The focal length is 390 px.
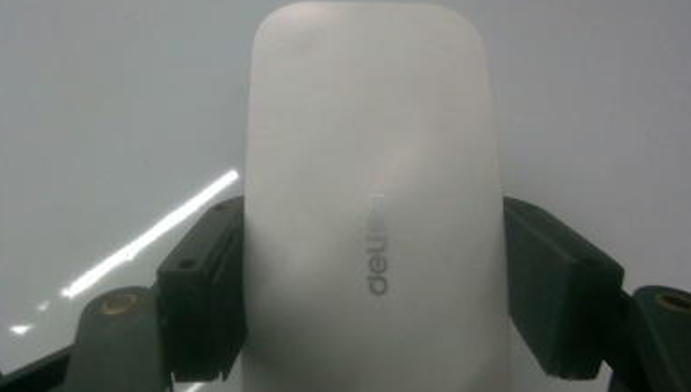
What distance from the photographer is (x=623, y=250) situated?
0.166 m

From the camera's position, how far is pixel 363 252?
8.9cm

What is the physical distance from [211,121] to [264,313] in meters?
0.083

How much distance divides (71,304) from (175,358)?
7.8cm

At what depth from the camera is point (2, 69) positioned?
131 mm

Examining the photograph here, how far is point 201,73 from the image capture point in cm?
14.5

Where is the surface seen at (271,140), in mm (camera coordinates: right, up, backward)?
(-18, 13, -93)

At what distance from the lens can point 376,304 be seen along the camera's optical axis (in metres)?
0.087

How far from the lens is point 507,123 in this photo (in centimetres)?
16.8

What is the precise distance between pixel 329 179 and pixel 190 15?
0.335 ft

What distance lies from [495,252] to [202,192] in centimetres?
9.8

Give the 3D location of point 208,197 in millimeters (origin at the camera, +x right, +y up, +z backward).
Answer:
(-49, -1, -138)

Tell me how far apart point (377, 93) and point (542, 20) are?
0.133 metres

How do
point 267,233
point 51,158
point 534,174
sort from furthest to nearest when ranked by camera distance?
point 534,174 → point 51,158 → point 267,233

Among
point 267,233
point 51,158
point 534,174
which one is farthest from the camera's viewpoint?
point 534,174

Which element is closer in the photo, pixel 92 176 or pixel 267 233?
pixel 267 233

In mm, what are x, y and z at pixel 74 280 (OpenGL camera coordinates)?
(-89, -28, -125)

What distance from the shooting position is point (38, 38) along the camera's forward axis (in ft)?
0.444

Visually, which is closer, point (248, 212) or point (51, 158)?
point (248, 212)

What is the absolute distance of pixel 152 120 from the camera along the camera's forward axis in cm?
13.8

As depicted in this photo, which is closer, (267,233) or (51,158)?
(267,233)

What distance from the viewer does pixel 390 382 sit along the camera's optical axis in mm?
85

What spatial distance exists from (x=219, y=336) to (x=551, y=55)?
18.3cm
